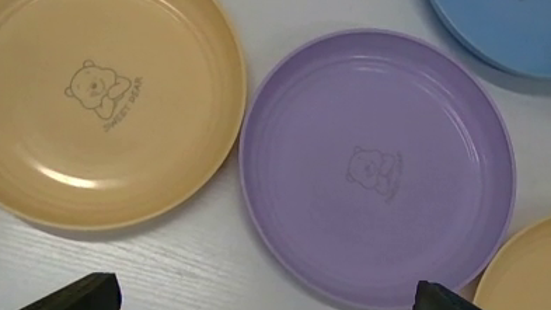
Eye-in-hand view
From the camera's view, to reach the purple plate at (x=379, y=162), which way must the yellow-orange plate at (x=86, y=77) travel horizontally? Right.
With the purple plate at (x=379, y=162) as the fixed target, is the yellow-orange plate at (x=86, y=77) moved down or up in the image? Down.
If we drive the gripper forward 10 cm, do the fingertips go past the point where they'd be even with the purple plate at (x=379, y=162)? No.
With a forward move of 10 cm, do the fingertips end up beyond where they'd be level with the yellow-orange plate at (x=86, y=77)? No.
